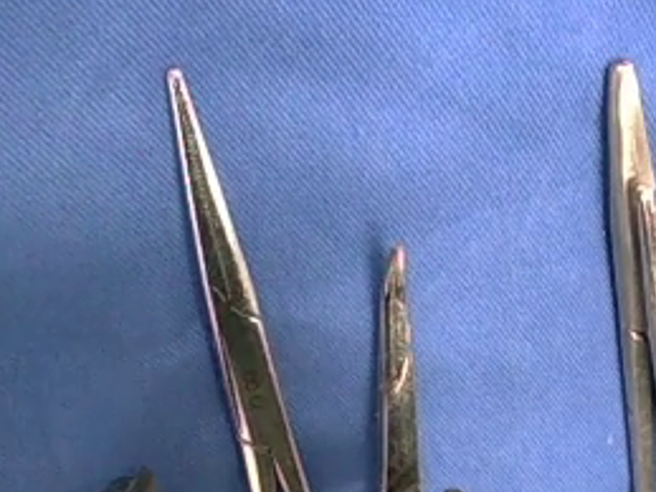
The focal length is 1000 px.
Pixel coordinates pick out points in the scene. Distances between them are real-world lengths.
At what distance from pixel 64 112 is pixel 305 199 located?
0.034 meters

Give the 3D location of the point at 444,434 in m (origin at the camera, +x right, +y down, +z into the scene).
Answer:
(0.019, 0.031, 0.160)

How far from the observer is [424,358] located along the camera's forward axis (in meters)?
0.154

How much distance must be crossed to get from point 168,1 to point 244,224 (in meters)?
0.031

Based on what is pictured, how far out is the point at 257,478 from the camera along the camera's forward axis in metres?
0.152

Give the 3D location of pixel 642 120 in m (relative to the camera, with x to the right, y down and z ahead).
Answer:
(0.044, -0.017, 0.143)

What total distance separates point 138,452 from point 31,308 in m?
0.028

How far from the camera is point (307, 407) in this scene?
152mm

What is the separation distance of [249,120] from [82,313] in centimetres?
3.5

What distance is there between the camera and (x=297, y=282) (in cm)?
14.3

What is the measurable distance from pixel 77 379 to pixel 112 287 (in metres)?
0.015

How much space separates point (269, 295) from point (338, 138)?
2.4cm

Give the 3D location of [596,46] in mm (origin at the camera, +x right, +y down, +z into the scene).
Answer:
(36, -27, 140)

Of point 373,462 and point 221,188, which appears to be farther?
point 373,462

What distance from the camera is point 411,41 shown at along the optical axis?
13.4cm

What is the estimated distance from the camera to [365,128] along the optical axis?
137mm

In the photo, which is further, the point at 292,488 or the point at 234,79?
the point at 292,488

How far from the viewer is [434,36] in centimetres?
13.5

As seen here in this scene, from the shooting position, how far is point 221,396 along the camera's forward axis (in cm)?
14.7

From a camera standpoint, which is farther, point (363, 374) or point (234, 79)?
point (363, 374)

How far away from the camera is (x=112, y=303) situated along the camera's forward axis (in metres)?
0.137
